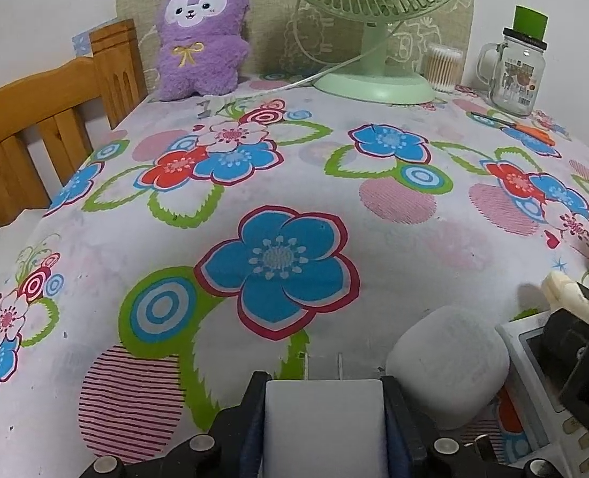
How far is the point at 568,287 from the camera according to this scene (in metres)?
0.121

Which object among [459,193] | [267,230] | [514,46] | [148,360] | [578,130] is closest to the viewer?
[148,360]

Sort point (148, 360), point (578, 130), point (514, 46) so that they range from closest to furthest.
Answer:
point (148, 360) → point (514, 46) → point (578, 130)

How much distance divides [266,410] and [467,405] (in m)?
0.072

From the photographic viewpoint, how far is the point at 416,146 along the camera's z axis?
281 millimetres

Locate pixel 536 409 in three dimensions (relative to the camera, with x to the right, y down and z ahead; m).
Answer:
(0.096, 0.063, 0.091)

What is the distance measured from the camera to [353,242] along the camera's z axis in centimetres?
18.3

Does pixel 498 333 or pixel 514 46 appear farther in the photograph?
pixel 514 46

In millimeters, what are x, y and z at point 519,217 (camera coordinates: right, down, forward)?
(165, -23, 204)

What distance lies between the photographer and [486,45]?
1.344 feet

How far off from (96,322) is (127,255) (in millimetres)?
49

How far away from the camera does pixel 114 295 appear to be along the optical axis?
0.162 meters

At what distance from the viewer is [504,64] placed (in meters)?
0.374

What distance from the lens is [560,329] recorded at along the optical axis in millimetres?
97

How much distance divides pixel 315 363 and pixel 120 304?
0.108 meters

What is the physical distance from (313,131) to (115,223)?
0.628 ft

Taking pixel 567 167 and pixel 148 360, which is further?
pixel 567 167

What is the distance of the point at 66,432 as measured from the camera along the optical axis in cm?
10.3

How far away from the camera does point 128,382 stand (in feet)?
0.409

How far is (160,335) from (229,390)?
46 mm

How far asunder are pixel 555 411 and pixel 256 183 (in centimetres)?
22.2

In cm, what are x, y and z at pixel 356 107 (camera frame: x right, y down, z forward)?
(6.9, -15.5, 35.8)

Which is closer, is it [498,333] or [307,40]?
[498,333]
